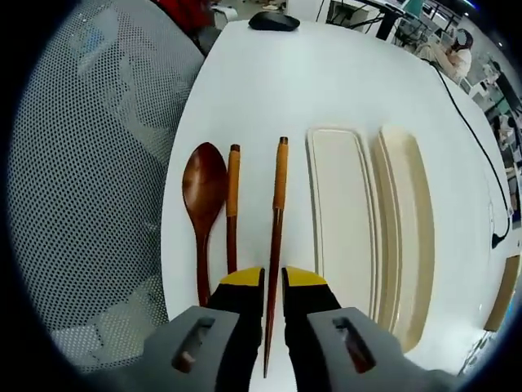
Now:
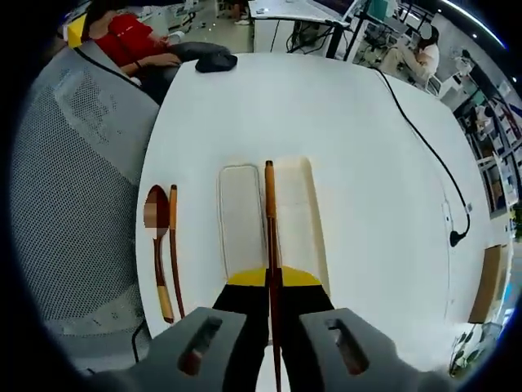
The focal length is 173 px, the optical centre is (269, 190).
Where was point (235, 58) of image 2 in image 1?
[297, 20]
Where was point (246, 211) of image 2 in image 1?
[350, 192]
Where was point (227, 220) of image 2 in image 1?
[325, 202]
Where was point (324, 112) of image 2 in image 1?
[402, 91]
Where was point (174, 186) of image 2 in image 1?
[235, 146]
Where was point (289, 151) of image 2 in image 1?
[384, 123]
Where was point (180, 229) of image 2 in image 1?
[246, 214]
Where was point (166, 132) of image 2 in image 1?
[218, 81]
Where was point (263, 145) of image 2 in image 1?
[356, 111]
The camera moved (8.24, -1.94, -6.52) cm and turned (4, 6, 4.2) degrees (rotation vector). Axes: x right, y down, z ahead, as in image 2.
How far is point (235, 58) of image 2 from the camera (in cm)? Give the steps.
Match in image 1: (297, 20)
Lens distortion: too large to triangulate
Depth: about 30.1 cm
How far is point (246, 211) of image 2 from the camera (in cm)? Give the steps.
Match in image 1: (350, 192)
Lens distortion: too large to triangulate
Depth: about 20.8 cm
